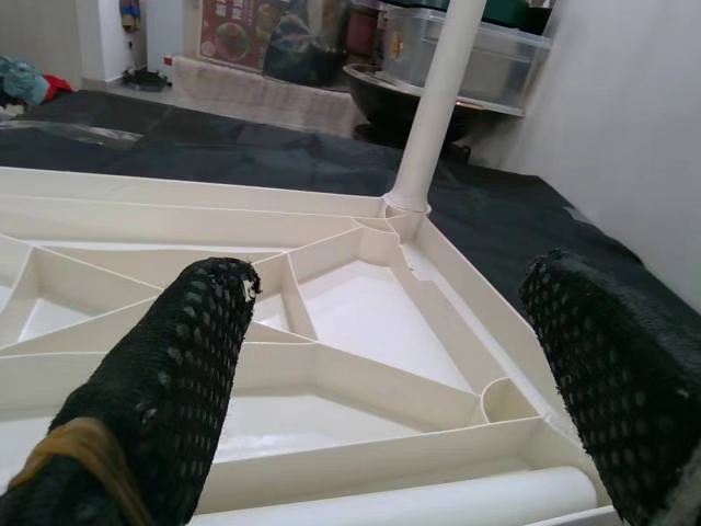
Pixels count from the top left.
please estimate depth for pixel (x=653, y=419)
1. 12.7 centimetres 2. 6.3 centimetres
2.
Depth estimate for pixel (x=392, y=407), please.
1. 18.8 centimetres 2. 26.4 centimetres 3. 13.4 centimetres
2.
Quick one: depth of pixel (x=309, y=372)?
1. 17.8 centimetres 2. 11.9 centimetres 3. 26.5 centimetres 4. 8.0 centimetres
3.
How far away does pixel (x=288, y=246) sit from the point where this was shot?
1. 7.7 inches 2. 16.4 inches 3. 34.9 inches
2.
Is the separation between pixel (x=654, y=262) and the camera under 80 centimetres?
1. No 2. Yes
2.
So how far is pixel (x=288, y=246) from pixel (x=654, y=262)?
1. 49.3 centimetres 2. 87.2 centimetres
1.
